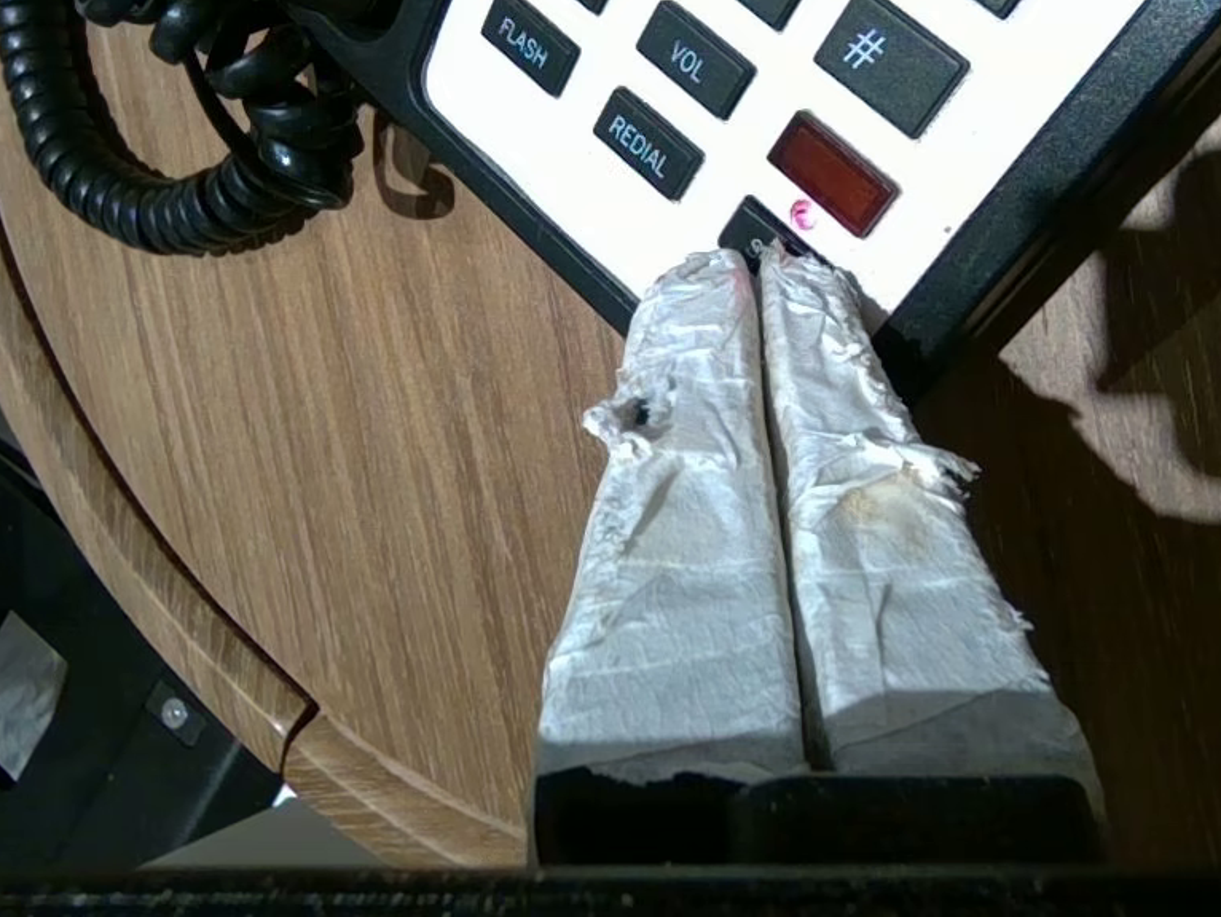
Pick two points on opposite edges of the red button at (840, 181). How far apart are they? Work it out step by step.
True size ≈ 1.5 cm
Endpoints: (783, 133), (882, 216)
Size in the image = √((882 - 783)² + (216 - 133)²) = 129 px
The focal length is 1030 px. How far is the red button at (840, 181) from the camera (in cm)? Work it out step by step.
Depth = focal length × true size / size in the image = 1030 × 1.5 / 129 = 12.0 cm
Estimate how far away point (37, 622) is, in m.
0.438
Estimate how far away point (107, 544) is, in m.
0.238
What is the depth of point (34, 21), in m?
0.217
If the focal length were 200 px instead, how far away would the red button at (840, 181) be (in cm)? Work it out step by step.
Depth = focal length × true size / size in the image = 200 × 1.5 / 129 = 2.3 cm
